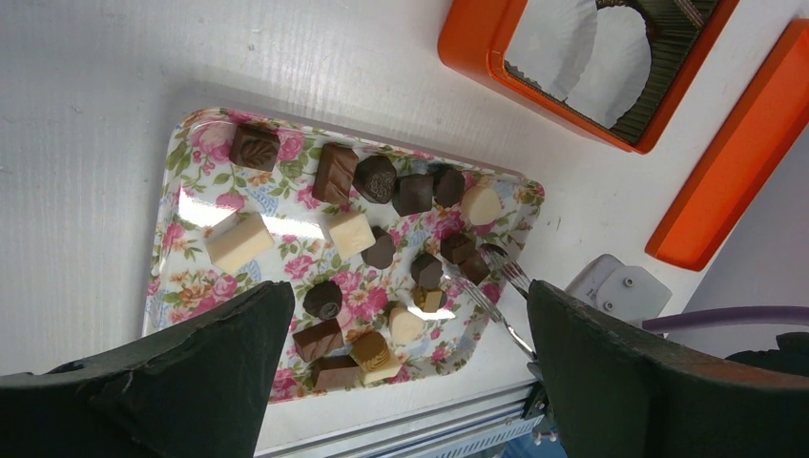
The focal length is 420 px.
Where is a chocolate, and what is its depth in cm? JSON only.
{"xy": [338, 157], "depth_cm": 25.2}
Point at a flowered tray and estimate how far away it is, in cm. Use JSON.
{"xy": [215, 191], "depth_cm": 23.7}
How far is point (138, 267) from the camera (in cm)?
23.7
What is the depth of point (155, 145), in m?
0.214
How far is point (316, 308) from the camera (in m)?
0.298
